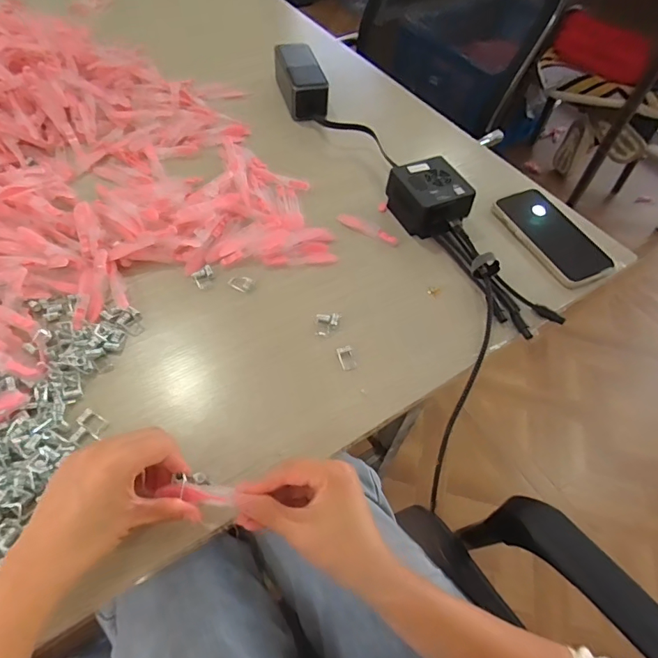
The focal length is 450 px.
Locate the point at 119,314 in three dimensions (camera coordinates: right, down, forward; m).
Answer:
(-0.201, -0.014, 0.432)

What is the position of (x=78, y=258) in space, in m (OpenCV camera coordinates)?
(-0.255, -0.071, 0.459)

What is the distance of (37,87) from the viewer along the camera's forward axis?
57.4 centimetres

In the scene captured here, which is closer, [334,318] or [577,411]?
[334,318]

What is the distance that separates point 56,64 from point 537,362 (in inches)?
49.38

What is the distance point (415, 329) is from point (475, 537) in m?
0.379

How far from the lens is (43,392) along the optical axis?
14.79 inches

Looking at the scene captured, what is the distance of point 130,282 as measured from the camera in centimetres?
46.0

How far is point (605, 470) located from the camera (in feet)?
3.848

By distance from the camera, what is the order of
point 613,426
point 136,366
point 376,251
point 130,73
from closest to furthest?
point 136,366, point 376,251, point 130,73, point 613,426

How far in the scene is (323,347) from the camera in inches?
17.49

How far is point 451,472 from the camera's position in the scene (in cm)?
119.3

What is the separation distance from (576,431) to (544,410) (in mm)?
99

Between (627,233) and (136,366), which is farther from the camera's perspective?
(627,233)

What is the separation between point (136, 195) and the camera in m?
0.505

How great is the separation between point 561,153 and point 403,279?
164.8 cm

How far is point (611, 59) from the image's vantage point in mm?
1248

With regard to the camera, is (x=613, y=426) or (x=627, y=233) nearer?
(x=613, y=426)

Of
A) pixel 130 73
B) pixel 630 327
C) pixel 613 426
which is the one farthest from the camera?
pixel 630 327

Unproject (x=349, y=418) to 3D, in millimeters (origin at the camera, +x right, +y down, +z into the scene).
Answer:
(18, 81, 405)

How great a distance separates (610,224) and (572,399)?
0.883 meters

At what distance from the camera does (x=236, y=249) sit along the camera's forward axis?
484 mm

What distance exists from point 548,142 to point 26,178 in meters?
2.004
